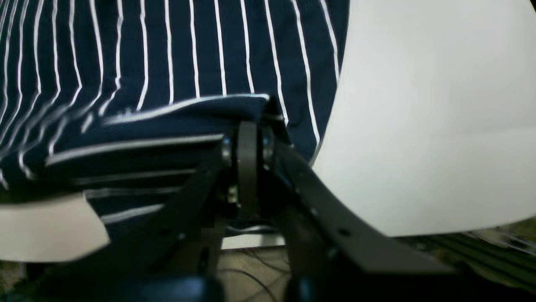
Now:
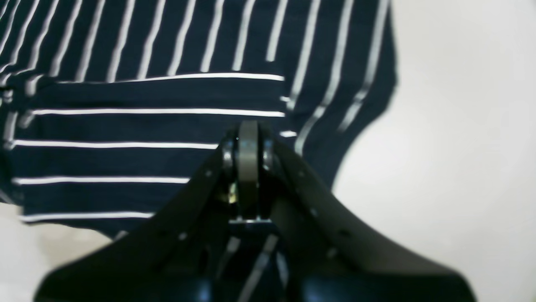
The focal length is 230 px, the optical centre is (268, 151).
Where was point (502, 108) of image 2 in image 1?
out of view
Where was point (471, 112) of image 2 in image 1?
out of view
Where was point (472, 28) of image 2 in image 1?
out of view
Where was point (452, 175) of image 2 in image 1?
out of view
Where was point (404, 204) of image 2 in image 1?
out of view
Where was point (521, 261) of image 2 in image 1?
out of view
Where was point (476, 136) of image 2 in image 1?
out of view
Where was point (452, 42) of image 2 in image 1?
out of view
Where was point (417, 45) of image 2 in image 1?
out of view
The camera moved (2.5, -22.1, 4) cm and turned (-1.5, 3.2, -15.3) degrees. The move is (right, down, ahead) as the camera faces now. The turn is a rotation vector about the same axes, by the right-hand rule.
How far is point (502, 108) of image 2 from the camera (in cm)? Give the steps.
In image 1: out of view, so can't triangulate
Estimated depth ≈ 18.7 cm
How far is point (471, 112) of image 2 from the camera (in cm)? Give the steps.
In image 1: out of view, so can't triangulate
Estimated depth ≈ 18.6 cm
